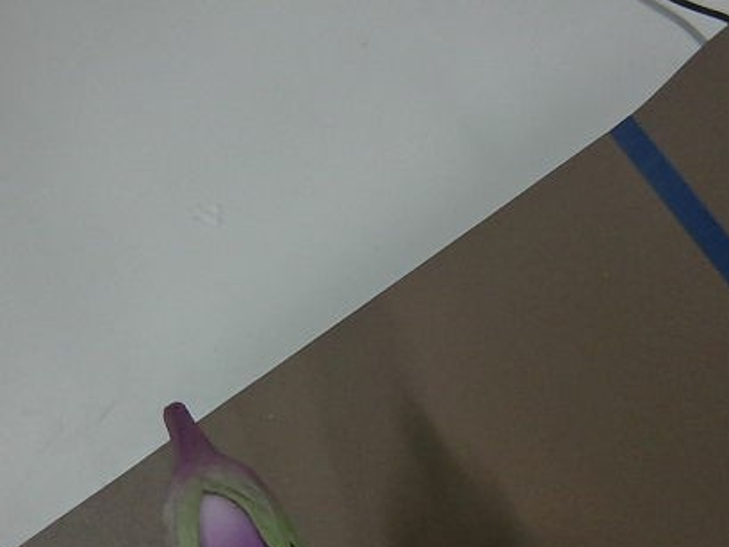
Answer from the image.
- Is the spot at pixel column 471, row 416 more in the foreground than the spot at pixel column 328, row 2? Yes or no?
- yes
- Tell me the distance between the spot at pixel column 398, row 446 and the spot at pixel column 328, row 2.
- 235 millimeters
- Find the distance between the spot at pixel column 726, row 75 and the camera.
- That's 316 millimeters.
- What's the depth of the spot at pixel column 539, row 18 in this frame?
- The spot at pixel column 539, row 18 sits about 390 millimeters away.
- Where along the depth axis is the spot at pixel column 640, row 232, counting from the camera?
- Estimated at 308 millimeters.
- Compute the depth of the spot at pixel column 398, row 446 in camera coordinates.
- About 323 millimeters from the camera.
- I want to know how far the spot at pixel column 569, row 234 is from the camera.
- The spot at pixel column 569, row 234 sits about 321 millimeters away.
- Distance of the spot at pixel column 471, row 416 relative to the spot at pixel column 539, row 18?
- Roughly 193 millimeters in a straight line.
